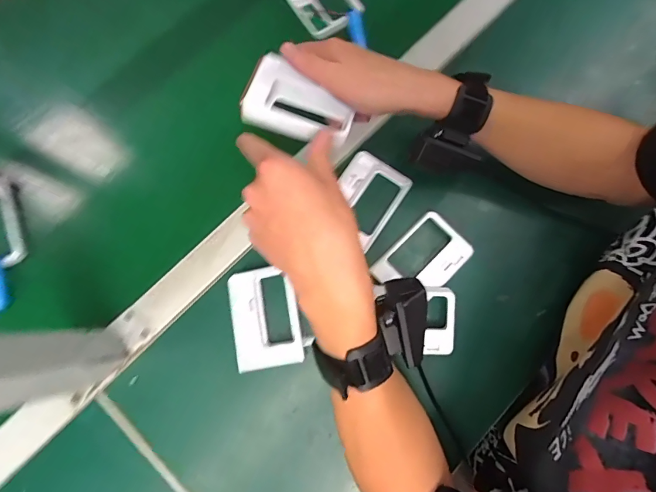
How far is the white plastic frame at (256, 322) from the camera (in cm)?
40.4
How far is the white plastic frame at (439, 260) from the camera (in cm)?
42.6
